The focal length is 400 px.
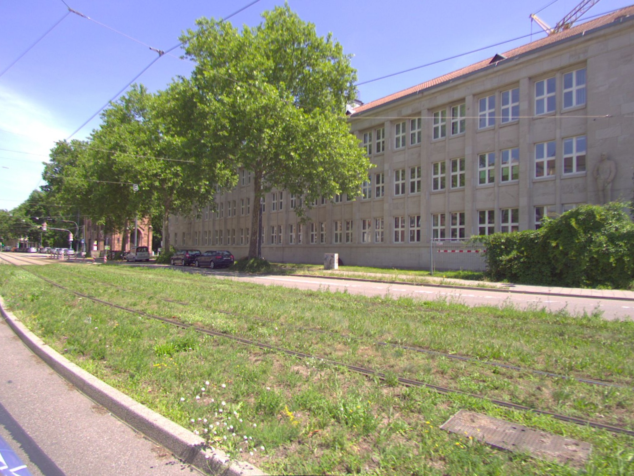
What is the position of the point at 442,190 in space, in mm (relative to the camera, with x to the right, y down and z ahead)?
(8569, -3147, 27408)

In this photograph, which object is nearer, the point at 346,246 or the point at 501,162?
the point at 501,162

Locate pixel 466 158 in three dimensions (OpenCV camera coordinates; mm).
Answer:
(9510, -4923, 25733)

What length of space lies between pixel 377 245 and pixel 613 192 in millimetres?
14931

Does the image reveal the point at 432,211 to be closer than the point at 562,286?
No

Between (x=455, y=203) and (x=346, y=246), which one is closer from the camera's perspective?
(x=455, y=203)

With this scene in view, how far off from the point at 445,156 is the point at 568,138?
723 cm

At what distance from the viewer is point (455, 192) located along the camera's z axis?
87.1 feet

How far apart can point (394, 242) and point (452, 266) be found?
17.5 feet

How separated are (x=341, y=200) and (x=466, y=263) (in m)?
12.6

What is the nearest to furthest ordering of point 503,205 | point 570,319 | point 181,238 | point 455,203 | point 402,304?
point 570,319, point 402,304, point 503,205, point 455,203, point 181,238

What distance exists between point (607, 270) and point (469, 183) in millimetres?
10896

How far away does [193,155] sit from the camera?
75.4 ft

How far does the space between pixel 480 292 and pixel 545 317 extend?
20.0 ft

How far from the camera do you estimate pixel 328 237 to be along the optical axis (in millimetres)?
35268

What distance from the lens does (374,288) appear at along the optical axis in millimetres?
15937

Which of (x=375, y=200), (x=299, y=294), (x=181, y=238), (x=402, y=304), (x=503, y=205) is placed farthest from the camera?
(x=181, y=238)

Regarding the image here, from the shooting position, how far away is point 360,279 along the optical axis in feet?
62.4

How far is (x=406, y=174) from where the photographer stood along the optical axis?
96.7 ft

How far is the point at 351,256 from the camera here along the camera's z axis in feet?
108

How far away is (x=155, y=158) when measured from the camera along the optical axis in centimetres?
3685

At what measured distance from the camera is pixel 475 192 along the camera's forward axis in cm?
2545

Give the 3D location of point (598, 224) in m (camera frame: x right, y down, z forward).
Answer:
(10.92, -0.51, 15.86)
